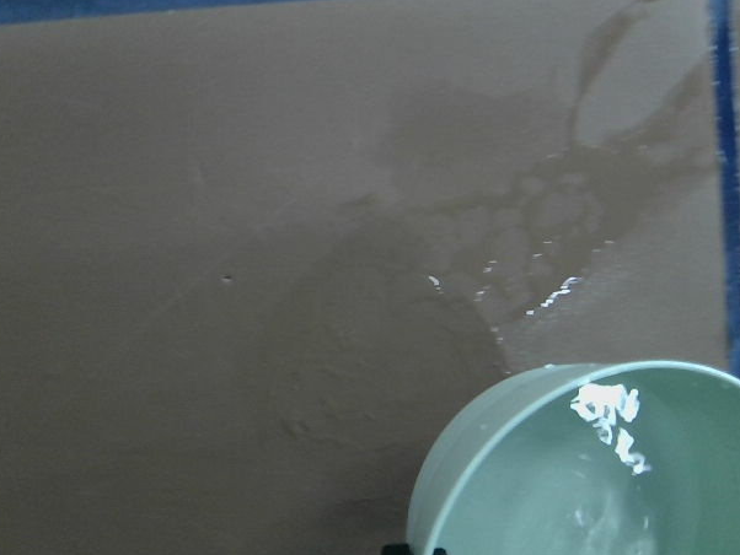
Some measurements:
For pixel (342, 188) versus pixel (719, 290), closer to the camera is pixel (342, 188).
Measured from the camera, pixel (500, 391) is 7.1 inches away.
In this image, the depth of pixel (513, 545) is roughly 7.5 inches.
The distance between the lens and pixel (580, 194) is 8.9 inches.
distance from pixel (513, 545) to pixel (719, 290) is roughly 5.7 inches
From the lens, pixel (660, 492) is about 7.6 inches away.
